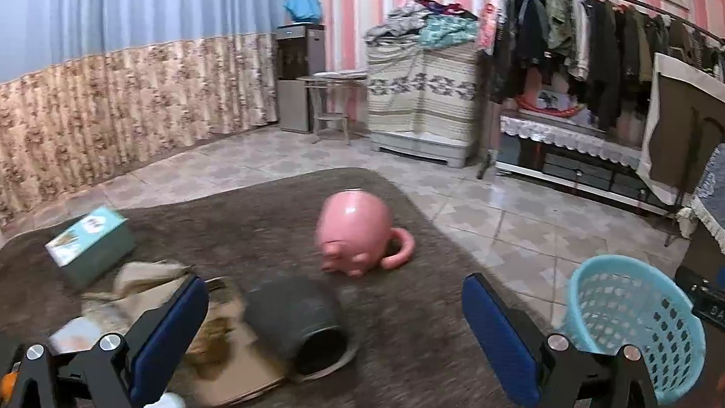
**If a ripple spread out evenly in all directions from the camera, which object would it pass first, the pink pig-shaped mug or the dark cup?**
the dark cup

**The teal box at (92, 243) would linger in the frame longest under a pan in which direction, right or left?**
left

